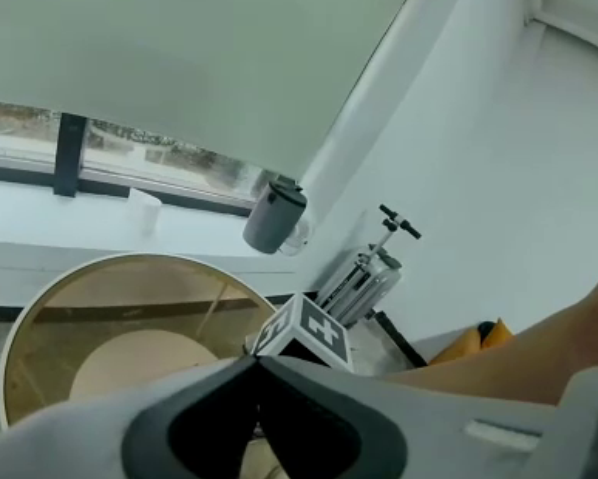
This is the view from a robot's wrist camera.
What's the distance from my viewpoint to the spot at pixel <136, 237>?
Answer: Seen from the camera, the spot at pixel <136, 237> lies at a depth of 64cm.
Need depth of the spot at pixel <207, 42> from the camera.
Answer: The scene depth at the spot at pixel <207, 42> is 54cm.
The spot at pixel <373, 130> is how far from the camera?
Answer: The camera sees the spot at pixel <373, 130> at a depth of 94cm.
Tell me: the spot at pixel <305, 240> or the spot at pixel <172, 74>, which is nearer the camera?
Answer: Of the spot at pixel <305, 240> and the spot at pixel <172, 74>, the one in front from the camera's view is the spot at pixel <172, 74>.
